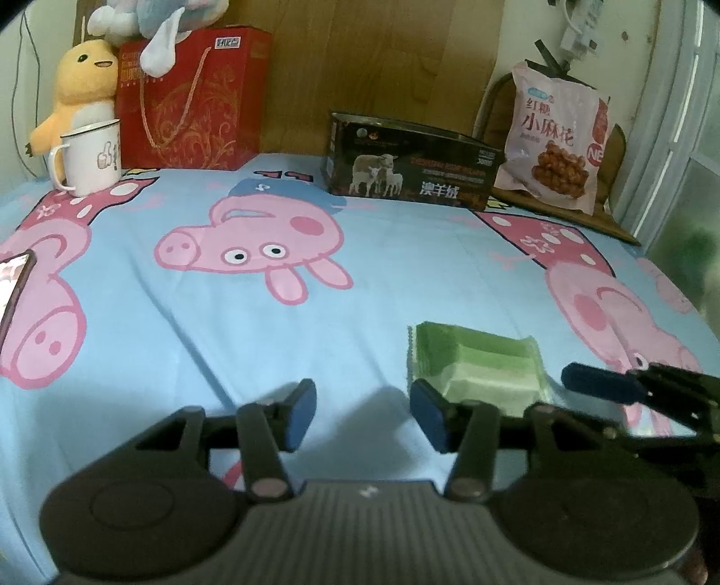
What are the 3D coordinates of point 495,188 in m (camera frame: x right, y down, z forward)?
(0.205, -0.200, 0.491)

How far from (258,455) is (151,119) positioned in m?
0.466

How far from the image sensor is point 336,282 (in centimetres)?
23.0

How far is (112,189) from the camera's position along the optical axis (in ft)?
0.977

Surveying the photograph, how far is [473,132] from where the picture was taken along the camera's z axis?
0.512 meters

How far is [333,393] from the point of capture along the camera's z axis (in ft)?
0.538

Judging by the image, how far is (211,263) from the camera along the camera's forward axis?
0.221 metres

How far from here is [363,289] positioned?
22.9 cm

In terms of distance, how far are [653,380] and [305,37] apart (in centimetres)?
56.8

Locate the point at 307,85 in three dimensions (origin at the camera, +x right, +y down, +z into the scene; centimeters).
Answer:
(-9.4, -34.6, 42.2)

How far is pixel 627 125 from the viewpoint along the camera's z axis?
494mm

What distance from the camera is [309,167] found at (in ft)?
1.364

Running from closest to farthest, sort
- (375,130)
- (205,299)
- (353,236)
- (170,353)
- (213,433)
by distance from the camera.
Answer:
(213,433) < (170,353) < (205,299) < (353,236) < (375,130)

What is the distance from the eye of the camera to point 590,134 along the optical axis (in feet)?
1.386

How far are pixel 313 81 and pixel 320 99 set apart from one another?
3.2 centimetres

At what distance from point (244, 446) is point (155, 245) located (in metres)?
0.226

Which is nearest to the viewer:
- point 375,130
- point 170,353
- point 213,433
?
point 213,433

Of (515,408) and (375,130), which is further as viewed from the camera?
(375,130)

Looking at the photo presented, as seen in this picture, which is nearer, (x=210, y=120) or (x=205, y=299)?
(x=205, y=299)

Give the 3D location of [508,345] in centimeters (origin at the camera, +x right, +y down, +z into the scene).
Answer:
(8.0, 1.9, 18.1)

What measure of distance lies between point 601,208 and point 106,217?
0.851 m

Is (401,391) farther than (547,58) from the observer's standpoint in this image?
No

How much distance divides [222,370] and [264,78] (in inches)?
16.87
